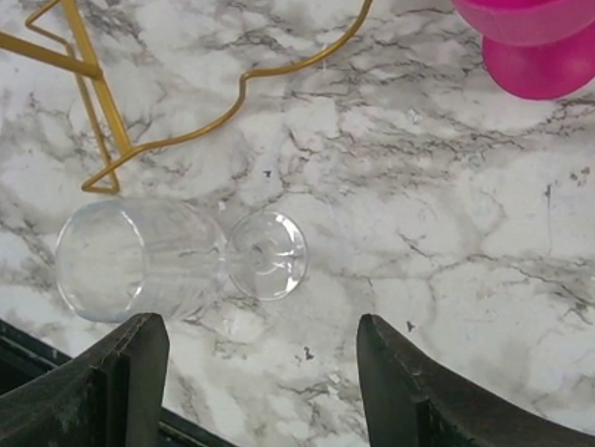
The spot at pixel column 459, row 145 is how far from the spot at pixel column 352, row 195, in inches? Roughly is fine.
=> About 3 inches
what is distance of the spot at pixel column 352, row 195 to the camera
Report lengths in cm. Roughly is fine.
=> About 41 centimetres
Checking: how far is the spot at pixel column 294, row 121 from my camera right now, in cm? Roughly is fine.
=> About 43 centimetres
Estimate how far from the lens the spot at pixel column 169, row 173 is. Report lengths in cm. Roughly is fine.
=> About 48 centimetres
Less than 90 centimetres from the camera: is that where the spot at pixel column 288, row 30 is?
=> Yes
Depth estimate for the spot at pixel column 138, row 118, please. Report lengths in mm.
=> About 494 millimetres
